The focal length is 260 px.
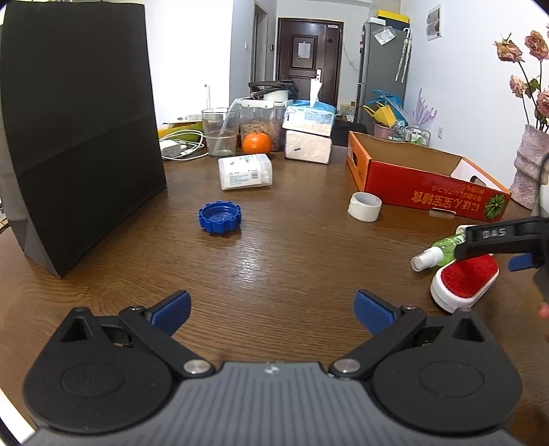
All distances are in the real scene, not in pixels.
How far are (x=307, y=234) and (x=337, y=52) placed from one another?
475.3cm

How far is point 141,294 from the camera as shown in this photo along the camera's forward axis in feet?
0.723

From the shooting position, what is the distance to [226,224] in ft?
0.982

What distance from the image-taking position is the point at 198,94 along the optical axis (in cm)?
253.3

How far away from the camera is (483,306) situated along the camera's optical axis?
211 millimetres

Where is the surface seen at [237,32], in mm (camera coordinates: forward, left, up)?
(2276, 404, 2234)

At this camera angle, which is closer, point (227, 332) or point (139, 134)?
point (227, 332)

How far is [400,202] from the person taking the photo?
393 millimetres

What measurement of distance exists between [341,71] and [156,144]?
4.641 meters

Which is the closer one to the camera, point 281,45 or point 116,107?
point 116,107

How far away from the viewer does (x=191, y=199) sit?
1.258ft

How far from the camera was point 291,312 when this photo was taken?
0.712ft

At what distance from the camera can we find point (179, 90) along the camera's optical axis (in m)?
2.536

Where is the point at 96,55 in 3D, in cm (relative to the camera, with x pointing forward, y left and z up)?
(20.3, 21.7, 21.3)

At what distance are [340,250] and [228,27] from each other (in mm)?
2833

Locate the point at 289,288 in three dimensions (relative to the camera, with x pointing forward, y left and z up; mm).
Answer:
(241, -15, -57)

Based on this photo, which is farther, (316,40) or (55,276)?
(316,40)

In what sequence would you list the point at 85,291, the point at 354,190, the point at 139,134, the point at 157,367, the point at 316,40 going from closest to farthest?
the point at 157,367
the point at 85,291
the point at 139,134
the point at 354,190
the point at 316,40

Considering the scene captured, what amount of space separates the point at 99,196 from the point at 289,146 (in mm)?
391

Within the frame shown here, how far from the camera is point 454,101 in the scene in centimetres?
134.0

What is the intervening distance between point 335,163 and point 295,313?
0.417 metres

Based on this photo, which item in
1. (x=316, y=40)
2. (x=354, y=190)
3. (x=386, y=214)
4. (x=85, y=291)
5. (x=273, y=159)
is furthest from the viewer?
(x=316, y=40)

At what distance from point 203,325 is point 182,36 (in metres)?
3.131
